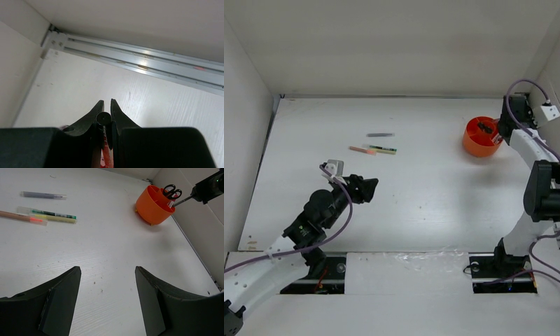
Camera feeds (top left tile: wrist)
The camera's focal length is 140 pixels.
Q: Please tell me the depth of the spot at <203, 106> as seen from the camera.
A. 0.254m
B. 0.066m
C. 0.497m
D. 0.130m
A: A.
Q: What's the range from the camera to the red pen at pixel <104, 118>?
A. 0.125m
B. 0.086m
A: B.
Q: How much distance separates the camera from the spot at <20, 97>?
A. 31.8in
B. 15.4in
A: B.
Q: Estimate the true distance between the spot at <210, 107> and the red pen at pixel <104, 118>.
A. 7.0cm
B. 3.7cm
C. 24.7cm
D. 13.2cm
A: C.
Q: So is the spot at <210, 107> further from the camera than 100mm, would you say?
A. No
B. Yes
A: B.
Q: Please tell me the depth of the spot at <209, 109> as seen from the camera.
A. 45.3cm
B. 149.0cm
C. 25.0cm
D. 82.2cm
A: C.
